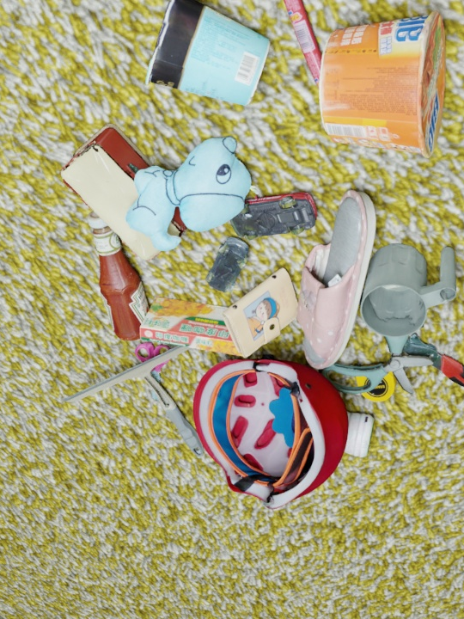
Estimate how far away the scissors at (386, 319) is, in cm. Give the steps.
Opposite edges: (330, 366), (439, 366)
Actual size parallel to the image plane: about 15.6 cm
Size in the image = 439 - 330 = 109 px
Focal length: about 790 px
Distance = focal length * actual size / size in the image = 790 * 15.6 / 109 = 113.1 cm
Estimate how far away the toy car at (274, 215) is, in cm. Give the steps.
Opposite edges: (230, 222), (317, 209)
Actual size parallel to the image plane: about 11.4 cm
Size in the image = sqrt((317 - 230)^2 + (222 - 209)^2) = 88 px
Distance = focal length * actual size / size in the image = 790 * 11.4 / 88 = 102.3 cm
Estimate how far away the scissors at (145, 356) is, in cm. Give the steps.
Opposite edges: (164, 344), (157, 400)
Actual size parallel to the image plane: about 9.1 cm
Size in the image = sqrt((164 - 157)^2 + (400 - 344)^2) = 56 px
Distance = focal length * actual size / size in the image = 790 * 9.1 / 56 = 128.4 cm
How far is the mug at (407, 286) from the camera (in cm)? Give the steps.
Opposite edges: (362, 291), (456, 291)
Actual size parallel to the image plane: about 12.1 cm
Size in the image = 456 - 362 = 94 px
Distance = focal length * actual size / size in the image = 790 * 12.1 / 94 = 101.7 cm
